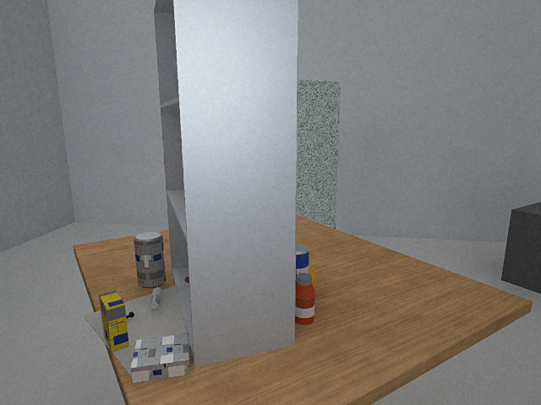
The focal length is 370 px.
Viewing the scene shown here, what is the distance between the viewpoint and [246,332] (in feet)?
2.055

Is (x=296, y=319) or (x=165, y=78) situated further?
(x=165, y=78)

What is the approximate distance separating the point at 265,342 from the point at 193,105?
1.346 feet

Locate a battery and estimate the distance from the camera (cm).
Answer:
(155, 299), 79.0 cm

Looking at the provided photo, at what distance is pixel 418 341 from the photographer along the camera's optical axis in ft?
2.217

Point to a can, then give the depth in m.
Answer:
(150, 259), 0.869 m

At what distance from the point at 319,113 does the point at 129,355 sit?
2435mm

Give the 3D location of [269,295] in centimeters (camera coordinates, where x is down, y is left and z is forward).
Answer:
(15.7, 0.2, 62.6)

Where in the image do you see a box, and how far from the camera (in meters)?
(161, 358), 0.586 meters

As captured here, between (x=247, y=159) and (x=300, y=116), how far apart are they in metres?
2.241

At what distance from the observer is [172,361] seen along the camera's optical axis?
57.8 cm

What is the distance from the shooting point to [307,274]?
0.736m

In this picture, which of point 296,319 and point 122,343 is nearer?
point 122,343

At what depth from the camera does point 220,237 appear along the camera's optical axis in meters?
0.575

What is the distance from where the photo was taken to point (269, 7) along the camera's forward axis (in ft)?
1.724

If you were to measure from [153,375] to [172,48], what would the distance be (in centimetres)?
69.4

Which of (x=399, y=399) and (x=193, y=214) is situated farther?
(x=399, y=399)

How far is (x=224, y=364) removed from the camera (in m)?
0.616

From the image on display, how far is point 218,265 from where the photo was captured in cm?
58.4

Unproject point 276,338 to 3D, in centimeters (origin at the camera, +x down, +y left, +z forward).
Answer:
(23.8, -1.1, 65.0)
